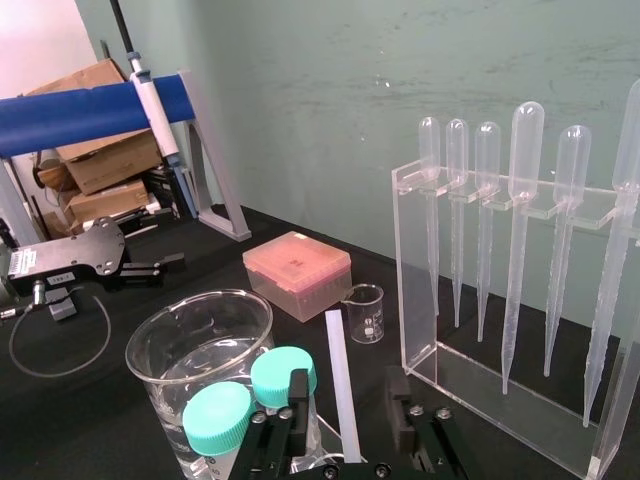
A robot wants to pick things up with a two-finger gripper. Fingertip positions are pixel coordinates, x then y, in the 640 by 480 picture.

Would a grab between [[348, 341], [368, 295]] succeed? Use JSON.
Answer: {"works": true}

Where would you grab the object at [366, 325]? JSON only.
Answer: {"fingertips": [[335, 320], [395, 314]]}

